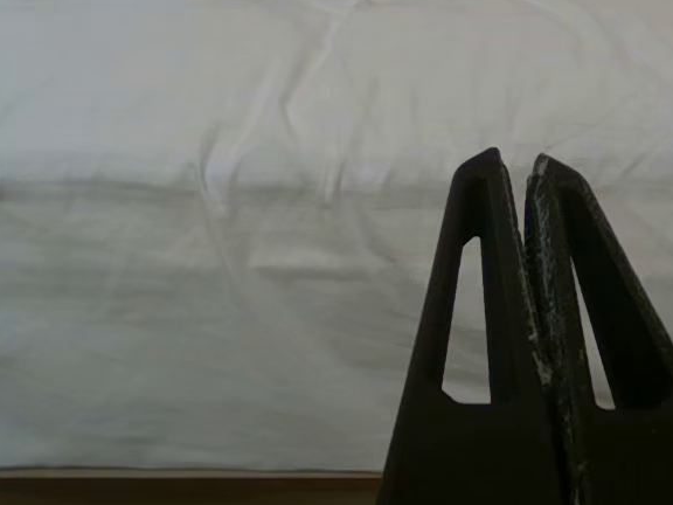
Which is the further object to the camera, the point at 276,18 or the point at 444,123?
the point at 276,18

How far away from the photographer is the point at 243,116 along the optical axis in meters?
0.424

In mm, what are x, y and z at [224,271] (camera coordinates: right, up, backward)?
(-61, -10, -441)

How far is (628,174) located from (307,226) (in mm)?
172

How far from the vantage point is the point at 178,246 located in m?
0.440

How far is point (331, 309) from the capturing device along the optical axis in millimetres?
440

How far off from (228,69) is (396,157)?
119 millimetres

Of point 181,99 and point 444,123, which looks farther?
point 181,99

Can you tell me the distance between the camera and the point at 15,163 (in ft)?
1.449

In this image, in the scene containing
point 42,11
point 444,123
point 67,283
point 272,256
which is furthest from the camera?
point 42,11

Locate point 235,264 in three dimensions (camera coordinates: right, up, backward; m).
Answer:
(-0.054, -0.006, -0.437)

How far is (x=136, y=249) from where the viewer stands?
0.447 m

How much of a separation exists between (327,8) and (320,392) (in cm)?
24.1

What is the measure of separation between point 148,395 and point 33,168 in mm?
155

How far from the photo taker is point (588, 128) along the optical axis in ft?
1.237

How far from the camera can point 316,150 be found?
40.6 centimetres

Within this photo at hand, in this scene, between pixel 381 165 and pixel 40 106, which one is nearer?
pixel 381 165

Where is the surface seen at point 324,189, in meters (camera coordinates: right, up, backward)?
(-0.006, 0.033, -0.406)

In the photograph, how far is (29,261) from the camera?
0.465 metres

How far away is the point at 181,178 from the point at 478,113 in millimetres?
162

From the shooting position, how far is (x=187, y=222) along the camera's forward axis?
1.416 ft

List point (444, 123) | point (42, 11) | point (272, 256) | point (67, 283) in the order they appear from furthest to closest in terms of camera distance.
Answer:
point (42, 11) > point (67, 283) > point (272, 256) > point (444, 123)

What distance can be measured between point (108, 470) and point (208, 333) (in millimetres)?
145
